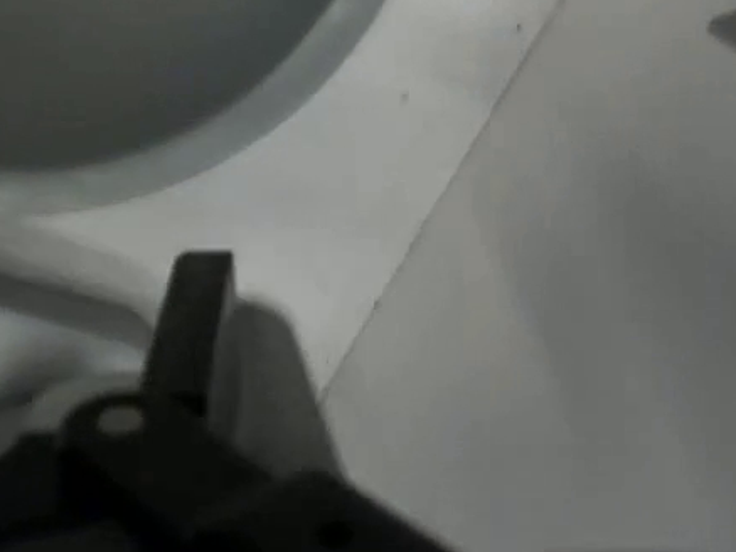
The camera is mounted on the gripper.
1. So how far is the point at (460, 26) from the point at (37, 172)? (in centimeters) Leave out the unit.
10.5
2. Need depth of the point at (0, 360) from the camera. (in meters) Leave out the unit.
0.282
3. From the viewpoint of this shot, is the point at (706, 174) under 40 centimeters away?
Yes.
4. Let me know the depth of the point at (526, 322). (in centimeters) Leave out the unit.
26.5
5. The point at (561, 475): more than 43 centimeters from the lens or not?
No.
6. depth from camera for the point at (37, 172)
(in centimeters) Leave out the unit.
27.1
